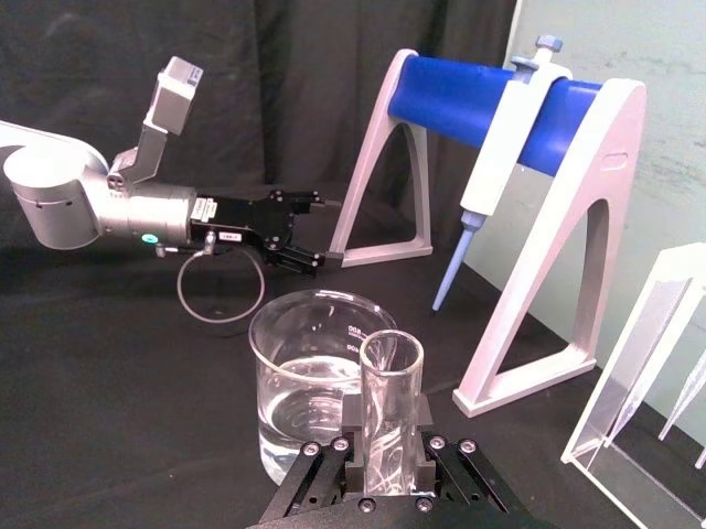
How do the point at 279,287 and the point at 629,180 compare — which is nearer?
the point at 629,180

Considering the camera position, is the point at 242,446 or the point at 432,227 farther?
the point at 432,227

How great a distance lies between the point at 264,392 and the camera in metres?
0.26

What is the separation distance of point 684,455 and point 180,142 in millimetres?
820

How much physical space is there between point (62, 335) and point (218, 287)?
0.540 ft

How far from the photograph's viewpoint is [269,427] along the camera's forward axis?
0.905 ft

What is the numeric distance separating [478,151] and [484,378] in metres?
0.70

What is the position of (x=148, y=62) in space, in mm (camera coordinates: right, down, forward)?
(-334, -333, 705)

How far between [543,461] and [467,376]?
0.09m

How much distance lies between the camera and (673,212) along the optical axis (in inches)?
25.11

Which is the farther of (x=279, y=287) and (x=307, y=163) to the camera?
(x=307, y=163)

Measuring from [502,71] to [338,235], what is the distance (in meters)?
0.28

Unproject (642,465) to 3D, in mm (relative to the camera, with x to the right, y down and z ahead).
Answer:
(231, 160, 343)

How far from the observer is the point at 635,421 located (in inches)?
15.45

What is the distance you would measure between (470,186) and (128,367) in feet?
1.13

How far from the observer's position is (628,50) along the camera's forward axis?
0.67 m

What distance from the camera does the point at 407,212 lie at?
1.03 m

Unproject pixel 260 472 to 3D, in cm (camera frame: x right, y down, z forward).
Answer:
(-6.7, 15.3, 31.8)

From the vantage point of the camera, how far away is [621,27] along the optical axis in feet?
2.20

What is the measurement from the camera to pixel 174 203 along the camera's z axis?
1.317 ft

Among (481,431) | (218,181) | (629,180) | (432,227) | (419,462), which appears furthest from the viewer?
(432,227)

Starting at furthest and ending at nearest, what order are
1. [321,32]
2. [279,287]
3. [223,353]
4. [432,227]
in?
[432,227], [321,32], [279,287], [223,353]

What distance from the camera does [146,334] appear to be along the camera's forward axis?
17.24 inches
